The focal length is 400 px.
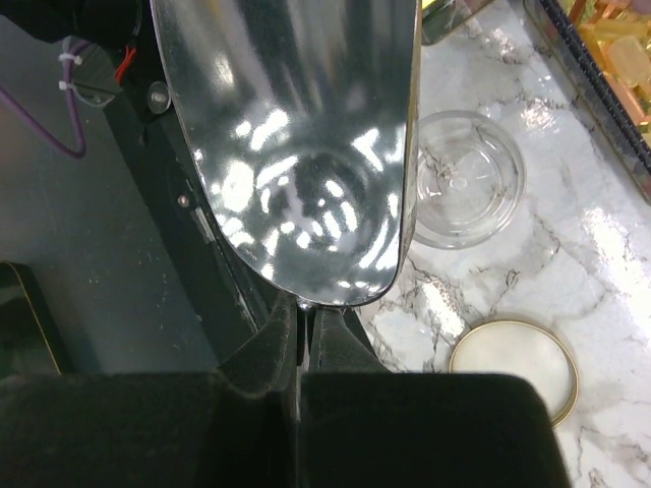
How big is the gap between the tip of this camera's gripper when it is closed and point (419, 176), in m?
0.183

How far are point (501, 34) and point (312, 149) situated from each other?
23.1 cm

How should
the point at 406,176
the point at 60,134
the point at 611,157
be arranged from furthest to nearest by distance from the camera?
1. the point at 60,134
2. the point at 611,157
3. the point at 406,176

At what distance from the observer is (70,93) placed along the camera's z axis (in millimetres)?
432

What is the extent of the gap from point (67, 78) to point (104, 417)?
0.516 meters

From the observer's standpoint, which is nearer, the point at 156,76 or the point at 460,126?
the point at 460,126

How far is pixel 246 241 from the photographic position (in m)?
0.119

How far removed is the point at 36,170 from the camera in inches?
18.91

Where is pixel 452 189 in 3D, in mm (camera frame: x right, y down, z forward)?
(91, -41, 292)

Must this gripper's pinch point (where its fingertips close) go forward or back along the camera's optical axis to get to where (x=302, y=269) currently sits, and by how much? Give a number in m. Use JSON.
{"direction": "back", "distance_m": 0.031}

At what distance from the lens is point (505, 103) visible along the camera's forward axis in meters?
0.270

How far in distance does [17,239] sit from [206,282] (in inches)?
12.22

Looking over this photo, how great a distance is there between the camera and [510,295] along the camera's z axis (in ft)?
0.939

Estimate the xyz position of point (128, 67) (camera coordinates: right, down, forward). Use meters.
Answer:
(-0.198, -0.177, 0.392)

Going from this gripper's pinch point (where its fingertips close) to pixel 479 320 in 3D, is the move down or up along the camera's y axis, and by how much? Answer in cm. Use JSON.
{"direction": "down", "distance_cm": 3.6}

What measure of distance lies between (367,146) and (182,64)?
4.9 cm

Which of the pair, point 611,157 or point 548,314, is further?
point 548,314

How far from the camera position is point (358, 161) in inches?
4.09

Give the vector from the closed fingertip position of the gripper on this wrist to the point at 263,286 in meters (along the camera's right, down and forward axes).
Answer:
(-0.053, 0.017, 0.221)

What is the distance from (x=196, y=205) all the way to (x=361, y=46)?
12.96 inches

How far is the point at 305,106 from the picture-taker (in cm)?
9.9

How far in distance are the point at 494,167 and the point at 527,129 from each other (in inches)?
1.23

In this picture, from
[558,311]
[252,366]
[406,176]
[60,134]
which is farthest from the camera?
[60,134]

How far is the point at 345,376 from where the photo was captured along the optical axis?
0.033 m

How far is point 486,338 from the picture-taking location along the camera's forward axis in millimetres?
296

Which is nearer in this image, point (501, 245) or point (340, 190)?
point (340, 190)

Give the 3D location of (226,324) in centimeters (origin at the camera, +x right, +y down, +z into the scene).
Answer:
(-10.0, 7.7, 39.2)
